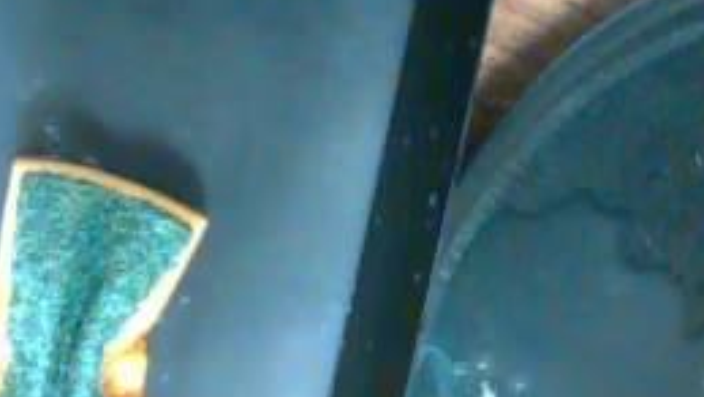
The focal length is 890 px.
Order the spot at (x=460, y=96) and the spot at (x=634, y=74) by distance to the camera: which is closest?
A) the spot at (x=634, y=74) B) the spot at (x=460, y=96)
B) the spot at (x=460, y=96)
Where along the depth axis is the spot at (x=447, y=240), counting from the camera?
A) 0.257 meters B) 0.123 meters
A) 0.257 meters
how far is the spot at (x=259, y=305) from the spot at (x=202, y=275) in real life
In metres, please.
0.020 meters
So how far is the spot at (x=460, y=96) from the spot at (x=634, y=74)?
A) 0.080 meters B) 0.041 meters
A) 0.080 meters
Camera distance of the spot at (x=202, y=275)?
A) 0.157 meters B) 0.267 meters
B) 0.267 meters
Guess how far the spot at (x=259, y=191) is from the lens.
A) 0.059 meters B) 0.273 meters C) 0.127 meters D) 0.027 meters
B) 0.273 meters
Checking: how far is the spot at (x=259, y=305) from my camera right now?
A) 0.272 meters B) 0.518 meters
A) 0.272 meters
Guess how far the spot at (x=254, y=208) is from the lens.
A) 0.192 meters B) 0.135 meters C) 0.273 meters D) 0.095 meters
C) 0.273 meters
